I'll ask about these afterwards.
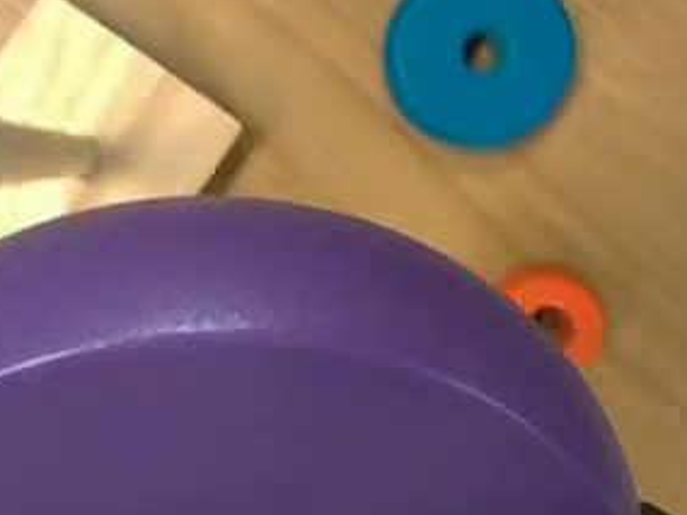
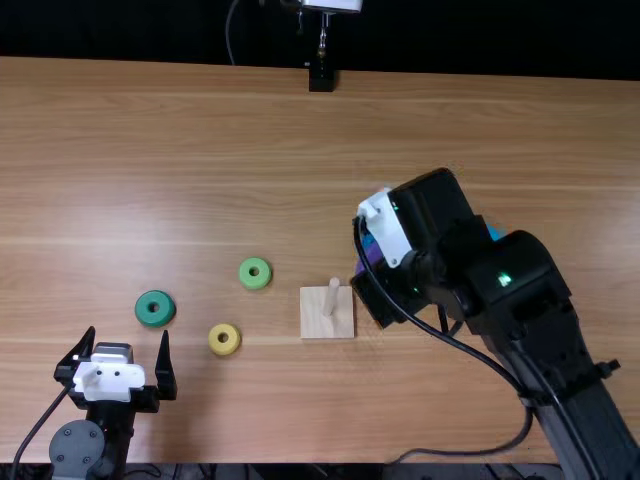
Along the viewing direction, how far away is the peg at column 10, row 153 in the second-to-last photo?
about 21cm
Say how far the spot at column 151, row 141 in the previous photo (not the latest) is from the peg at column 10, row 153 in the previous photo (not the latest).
about 11cm
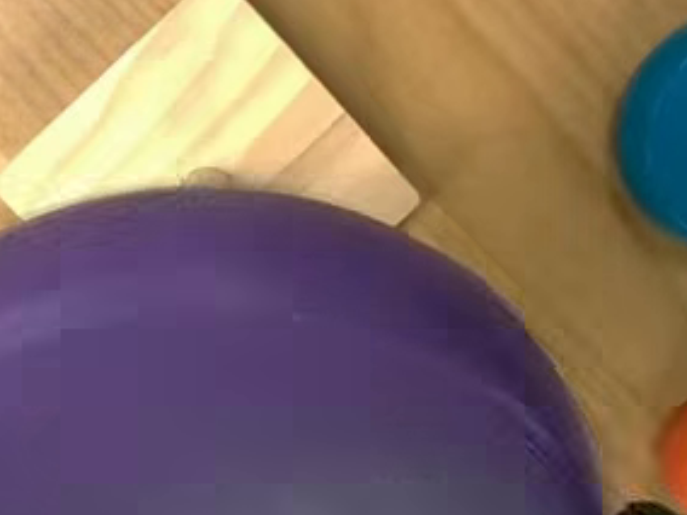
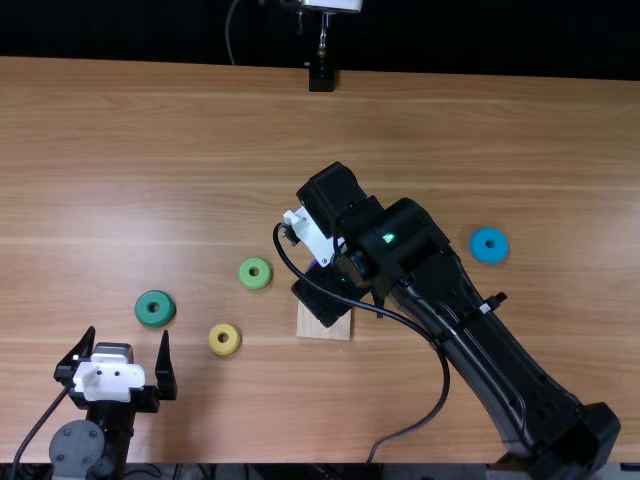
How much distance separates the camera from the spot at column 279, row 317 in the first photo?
about 7cm
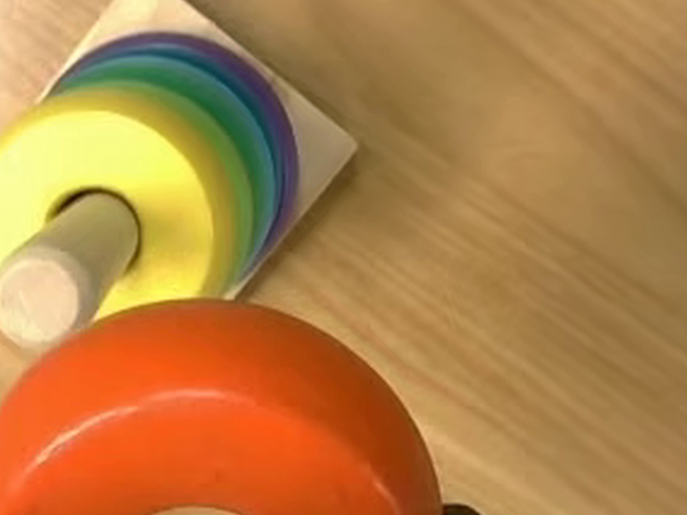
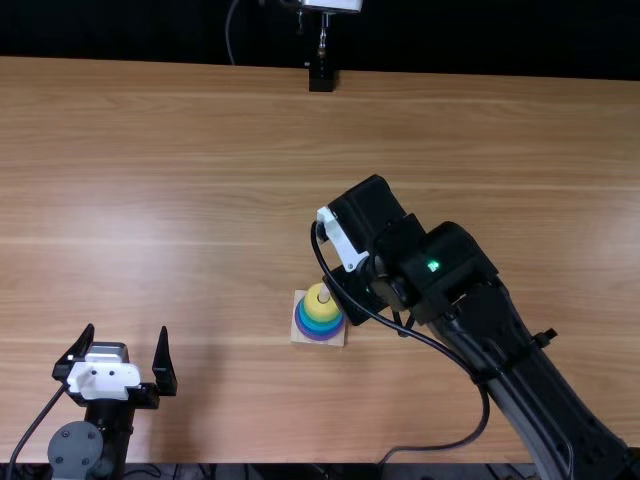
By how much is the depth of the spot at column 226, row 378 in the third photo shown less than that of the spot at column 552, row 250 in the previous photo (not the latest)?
24cm
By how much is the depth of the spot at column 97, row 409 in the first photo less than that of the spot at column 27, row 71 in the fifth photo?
21cm
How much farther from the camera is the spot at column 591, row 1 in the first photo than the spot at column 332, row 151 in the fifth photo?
8cm
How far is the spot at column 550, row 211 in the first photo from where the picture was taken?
about 36cm
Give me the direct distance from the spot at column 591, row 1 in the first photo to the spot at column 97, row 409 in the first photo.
about 33cm
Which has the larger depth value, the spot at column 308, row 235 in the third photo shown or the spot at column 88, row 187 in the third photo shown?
the spot at column 88, row 187 in the third photo shown
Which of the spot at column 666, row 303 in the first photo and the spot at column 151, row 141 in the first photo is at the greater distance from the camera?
the spot at column 666, row 303 in the first photo
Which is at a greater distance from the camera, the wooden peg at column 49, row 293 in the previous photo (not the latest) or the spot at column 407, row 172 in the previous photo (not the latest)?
the spot at column 407, row 172 in the previous photo (not the latest)
